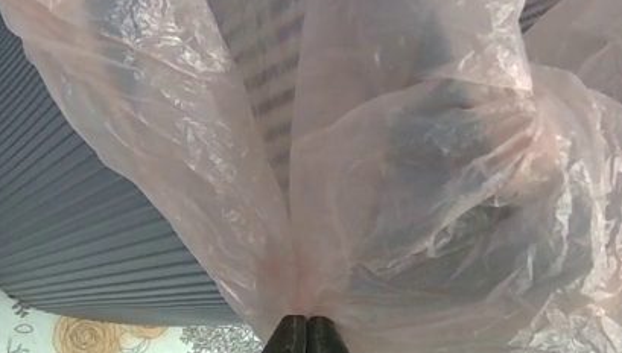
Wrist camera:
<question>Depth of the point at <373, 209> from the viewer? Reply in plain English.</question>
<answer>It's roughly 0.143 m from the lens.</answer>
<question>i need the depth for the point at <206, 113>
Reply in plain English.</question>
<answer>Around 0.154 m.</answer>
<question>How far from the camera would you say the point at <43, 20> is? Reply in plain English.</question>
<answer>Its depth is about 0.146 m.</answer>
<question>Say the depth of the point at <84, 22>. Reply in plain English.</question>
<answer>It's 0.148 m away.</answer>
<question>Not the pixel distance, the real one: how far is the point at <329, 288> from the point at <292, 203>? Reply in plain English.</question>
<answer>Estimated: 0.024 m.</answer>
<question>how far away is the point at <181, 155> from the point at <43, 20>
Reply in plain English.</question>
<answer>I get 0.041 m.</answer>
